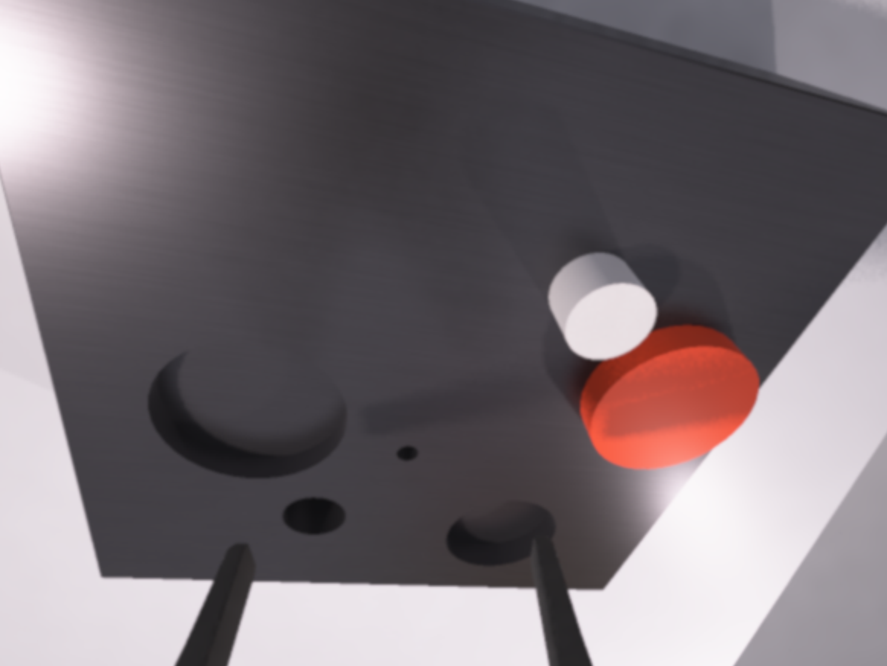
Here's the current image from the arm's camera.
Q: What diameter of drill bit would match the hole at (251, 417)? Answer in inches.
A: 2
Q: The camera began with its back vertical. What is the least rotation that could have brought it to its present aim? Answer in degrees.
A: 53
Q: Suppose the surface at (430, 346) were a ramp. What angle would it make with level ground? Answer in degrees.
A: 0
